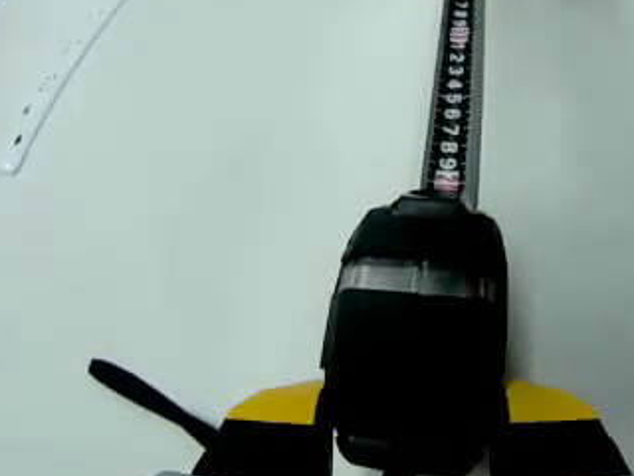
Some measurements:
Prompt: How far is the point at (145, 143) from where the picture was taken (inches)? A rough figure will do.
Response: Roughly 10 inches from the viewpoint.

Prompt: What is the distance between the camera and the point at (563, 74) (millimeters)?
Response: The depth is 204 millimeters.

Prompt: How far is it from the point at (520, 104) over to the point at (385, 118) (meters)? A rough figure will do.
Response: Around 0.08 meters, point to point.

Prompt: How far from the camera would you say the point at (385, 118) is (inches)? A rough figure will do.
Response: Maybe 9 inches.

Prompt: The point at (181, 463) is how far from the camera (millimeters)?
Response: Estimated at 181 millimeters.

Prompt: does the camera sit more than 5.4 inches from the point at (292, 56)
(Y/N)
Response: Y

